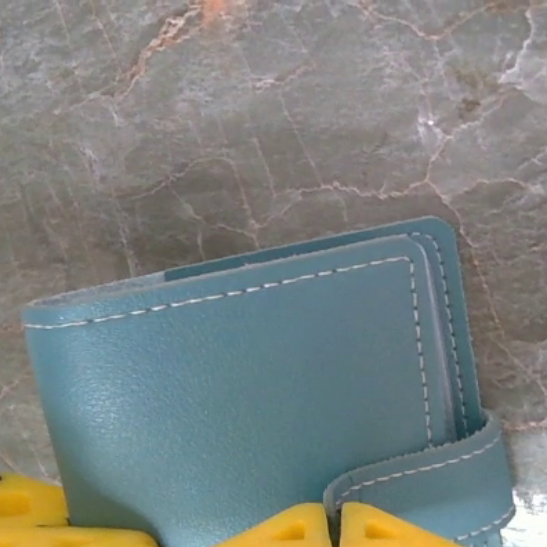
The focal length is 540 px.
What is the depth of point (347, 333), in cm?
9.6
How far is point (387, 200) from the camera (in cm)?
11.3
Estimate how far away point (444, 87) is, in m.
0.10
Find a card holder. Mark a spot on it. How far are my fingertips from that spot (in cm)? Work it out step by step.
Where the fingertips would meet: pixel (341, 530), depth ~ 9.3 cm
Card holder: pixel (231, 390), depth ~ 9.3 cm
Forward = object depth - fingertip depth = 9.3 - 9.3 = 0.0 cm
Right of the fingertips ~ -1.9 cm
Down from the fingertips ~ -2.4 cm
Distance = sqrt(forward**2 + right**2 + down**2) = sqrt(0.0**2 + (-1.9)**2 + (-2.4)**2) = 3.1 cm
